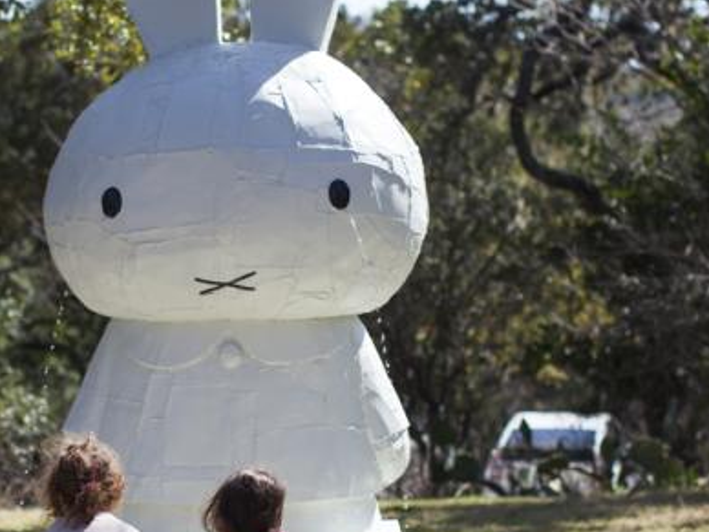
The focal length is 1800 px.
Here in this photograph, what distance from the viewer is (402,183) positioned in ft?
24.1

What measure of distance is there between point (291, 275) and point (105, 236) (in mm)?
739

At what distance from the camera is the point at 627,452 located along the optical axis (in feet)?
66.6

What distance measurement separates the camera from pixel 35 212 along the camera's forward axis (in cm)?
2536

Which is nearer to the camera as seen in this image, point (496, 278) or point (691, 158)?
point (691, 158)

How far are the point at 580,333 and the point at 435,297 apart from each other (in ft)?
6.44

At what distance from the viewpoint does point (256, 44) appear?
24.2 ft

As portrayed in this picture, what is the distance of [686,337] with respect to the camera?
1967 centimetres

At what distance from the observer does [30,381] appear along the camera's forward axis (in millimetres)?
23690

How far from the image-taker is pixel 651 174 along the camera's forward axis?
20.0 meters

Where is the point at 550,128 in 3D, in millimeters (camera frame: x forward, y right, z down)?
(23793, 2549, -1777)

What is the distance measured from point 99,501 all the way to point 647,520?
977 centimetres

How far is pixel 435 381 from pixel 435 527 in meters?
8.58

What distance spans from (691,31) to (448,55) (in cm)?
439

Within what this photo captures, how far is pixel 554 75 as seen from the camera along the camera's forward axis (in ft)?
76.7

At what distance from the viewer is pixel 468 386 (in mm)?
24081

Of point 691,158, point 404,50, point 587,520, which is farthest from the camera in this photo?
point 404,50

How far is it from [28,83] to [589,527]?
13283 millimetres

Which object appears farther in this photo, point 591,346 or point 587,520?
point 591,346

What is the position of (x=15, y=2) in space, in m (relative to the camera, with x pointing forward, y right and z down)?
(13.92, -2.63, -2.04)

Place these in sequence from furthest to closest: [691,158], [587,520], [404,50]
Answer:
[404,50], [691,158], [587,520]

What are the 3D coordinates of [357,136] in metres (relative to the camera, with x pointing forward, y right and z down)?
(7.11, 0.01, -0.51)

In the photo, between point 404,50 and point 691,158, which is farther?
point 404,50
